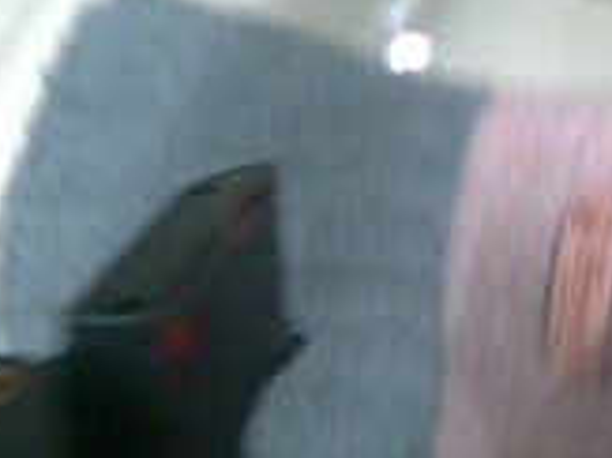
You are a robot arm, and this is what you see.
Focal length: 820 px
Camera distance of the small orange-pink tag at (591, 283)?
About 12.7 centimeters.
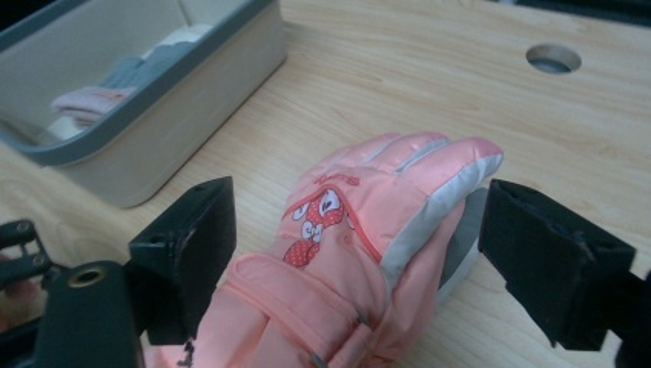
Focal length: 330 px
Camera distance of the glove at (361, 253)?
About 15.0 centimeters.
